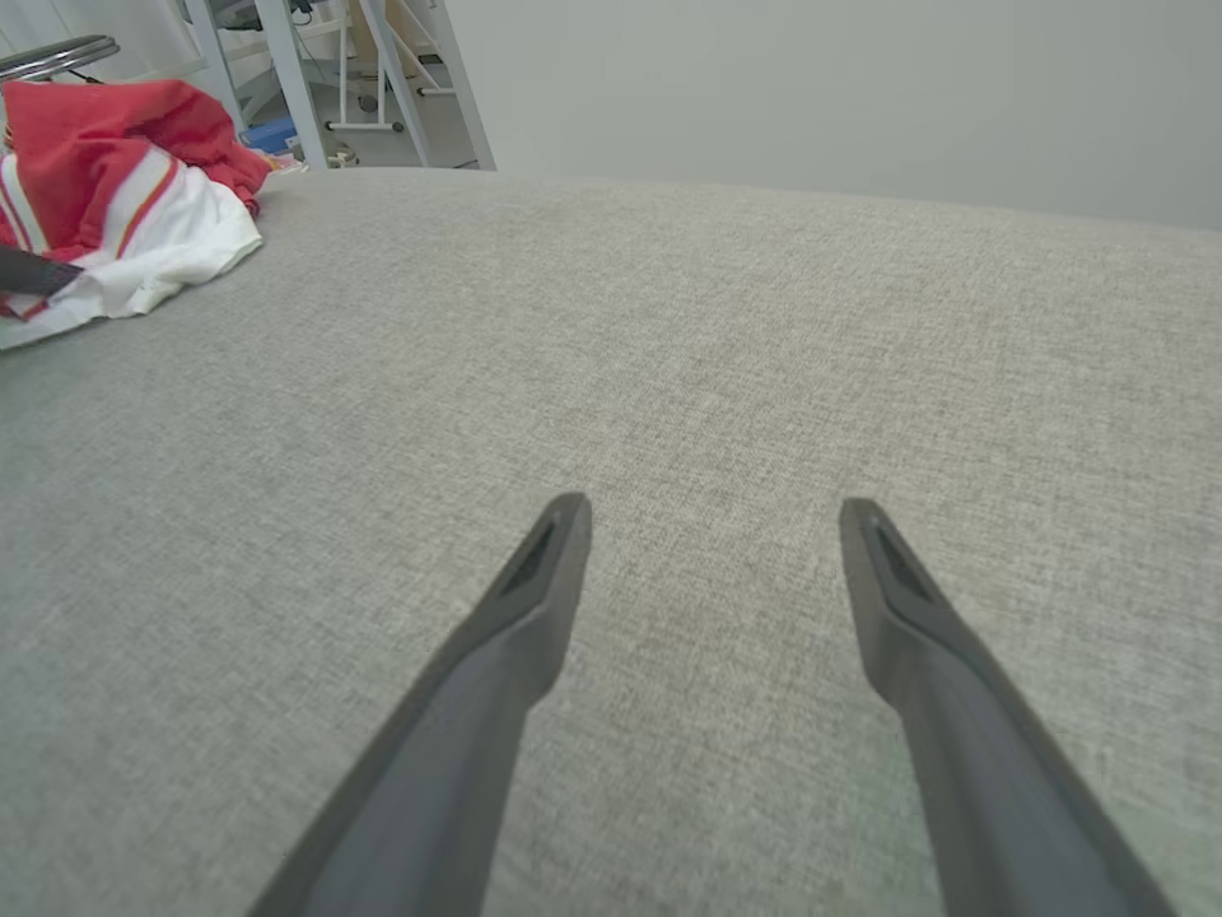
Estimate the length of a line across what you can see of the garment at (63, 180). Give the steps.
Real size ~ 10.5 cm
Edges: (38, 83), (99, 318)
Size in pixels = sqrt((99 - 38)**2 + (318 - 83)**2) = 243 px
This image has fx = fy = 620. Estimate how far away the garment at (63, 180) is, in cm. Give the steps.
Depth = focal length * real size / size in pixels = 620 * 10.5 / 243 = 26.8 cm
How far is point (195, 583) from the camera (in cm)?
14.3
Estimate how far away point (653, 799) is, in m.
0.097
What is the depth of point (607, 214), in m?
0.283
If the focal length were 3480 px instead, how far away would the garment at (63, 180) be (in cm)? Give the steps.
Depth = focal length * real size / size in pixels = 3480 * 10.5 / 243 = 150.4 cm
